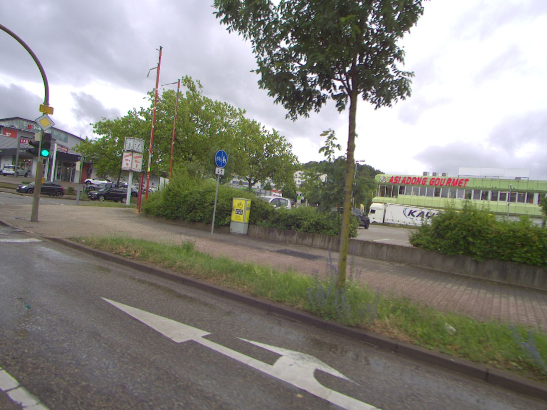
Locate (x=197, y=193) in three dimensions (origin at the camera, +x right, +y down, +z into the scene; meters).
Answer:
(-3.42, -0.51, 15.46)

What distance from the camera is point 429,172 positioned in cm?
5327

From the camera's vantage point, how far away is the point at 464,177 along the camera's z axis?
4951 cm

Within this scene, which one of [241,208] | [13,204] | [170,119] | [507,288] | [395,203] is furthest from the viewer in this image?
[395,203]

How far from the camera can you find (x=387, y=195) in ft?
184

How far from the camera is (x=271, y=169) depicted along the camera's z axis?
45.2 meters

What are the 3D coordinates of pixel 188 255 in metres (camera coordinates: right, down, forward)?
(-1.94, 1.13, 7.89)

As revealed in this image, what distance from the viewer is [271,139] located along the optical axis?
42.8 metres

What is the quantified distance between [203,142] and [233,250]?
24213 mm

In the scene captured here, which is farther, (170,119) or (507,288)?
(170,119)

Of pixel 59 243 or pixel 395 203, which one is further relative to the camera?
pixel 395 203

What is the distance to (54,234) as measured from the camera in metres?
10.2

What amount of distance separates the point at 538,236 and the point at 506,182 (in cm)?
4576

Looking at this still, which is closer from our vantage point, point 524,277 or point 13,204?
point 524,277

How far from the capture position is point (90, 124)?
1635 inches

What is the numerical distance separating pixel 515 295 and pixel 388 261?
12.2ft

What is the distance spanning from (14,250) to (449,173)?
55.6 m

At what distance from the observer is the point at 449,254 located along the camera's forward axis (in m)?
9.74

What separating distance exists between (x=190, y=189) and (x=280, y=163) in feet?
88.8

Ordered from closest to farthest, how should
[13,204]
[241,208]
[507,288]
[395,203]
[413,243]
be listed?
[507,288] → [413,243] → [241,208] → [13,204] → [395,203]

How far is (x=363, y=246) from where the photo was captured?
1131 centimetres

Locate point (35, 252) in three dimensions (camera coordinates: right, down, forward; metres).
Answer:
(-5.08, 0.99, 7.53)

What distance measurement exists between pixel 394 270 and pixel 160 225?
9.93 metres
